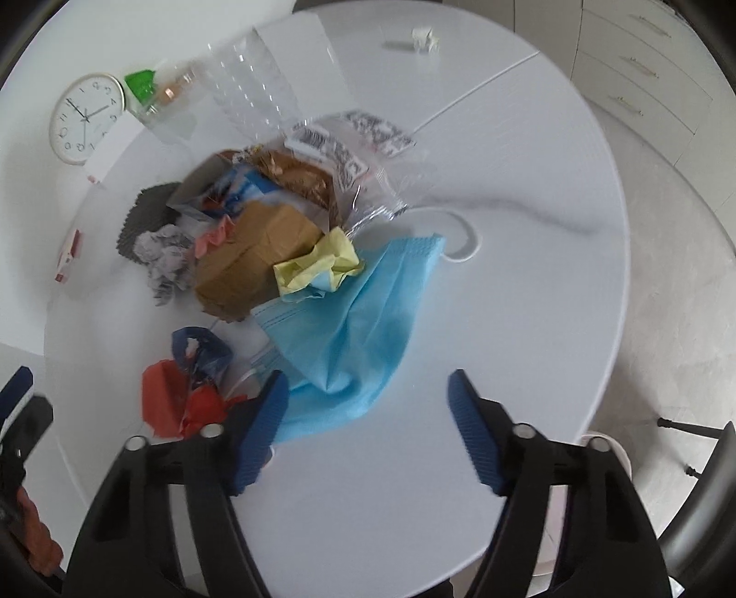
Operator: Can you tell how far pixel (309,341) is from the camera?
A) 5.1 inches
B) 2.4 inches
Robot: A) 5.1 inches
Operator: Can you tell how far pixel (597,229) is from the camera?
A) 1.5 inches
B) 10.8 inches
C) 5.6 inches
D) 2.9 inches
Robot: C) 5.6 inches
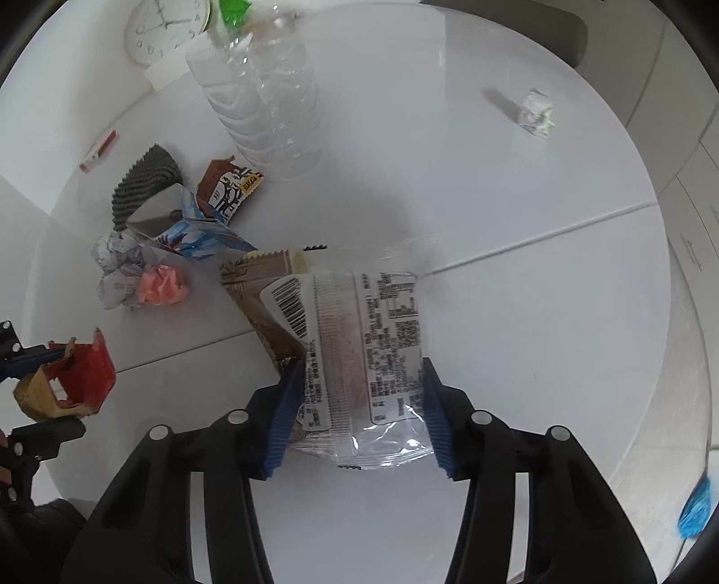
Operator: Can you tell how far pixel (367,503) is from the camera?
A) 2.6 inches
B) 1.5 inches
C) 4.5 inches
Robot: C) 4.5 inches
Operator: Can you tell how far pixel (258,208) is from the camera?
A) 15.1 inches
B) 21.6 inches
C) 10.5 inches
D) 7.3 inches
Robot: D) 7.3 inches
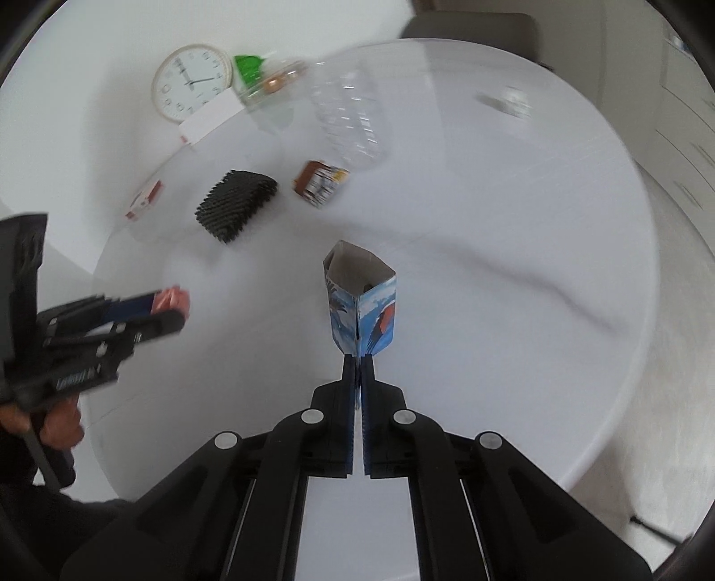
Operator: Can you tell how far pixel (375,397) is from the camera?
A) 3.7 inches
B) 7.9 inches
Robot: A) 3.7 inches
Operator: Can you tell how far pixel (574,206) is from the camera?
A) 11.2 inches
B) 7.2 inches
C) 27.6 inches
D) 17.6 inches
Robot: B) 7.2 inches
